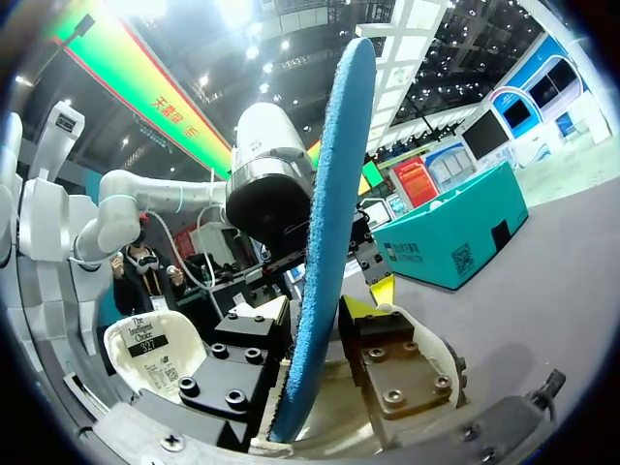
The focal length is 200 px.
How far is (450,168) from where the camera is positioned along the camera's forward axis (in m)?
6.42

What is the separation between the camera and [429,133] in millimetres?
7696

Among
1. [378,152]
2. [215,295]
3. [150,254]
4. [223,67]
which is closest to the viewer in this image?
[150,254]

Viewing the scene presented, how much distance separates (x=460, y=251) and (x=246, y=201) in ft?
1.05

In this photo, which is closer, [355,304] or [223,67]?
[355,304]

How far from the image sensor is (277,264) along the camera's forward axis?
206 millimetres

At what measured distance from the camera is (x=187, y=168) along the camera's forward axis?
6106 mm

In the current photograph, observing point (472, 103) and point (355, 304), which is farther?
point (472, 103)

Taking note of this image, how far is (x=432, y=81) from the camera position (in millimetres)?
5859

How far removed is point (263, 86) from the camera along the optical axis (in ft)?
16.75

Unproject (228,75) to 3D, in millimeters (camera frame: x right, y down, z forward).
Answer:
(-2397, -4117, 4247)

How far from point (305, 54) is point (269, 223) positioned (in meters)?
6.52

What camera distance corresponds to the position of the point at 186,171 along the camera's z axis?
6228mm

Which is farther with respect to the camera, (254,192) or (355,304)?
(254,192)

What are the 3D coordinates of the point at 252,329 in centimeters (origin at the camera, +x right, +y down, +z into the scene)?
(-2.5, 4.4, 7.4)

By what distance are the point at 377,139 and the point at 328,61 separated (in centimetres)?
422.2

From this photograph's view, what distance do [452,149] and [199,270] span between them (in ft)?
28.64

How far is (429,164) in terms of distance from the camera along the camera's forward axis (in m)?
6.88

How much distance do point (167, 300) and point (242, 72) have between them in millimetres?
5873

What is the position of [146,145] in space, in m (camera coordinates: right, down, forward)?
(-5.140, -2.372, 4.399)

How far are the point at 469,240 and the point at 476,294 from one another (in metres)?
0.10

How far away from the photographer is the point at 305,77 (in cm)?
527.8

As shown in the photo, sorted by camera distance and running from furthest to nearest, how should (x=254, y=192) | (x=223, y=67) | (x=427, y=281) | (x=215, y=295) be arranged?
(x=223, y=67), (x=215, y=295), (x=427, y=281), (x=254, y=192)
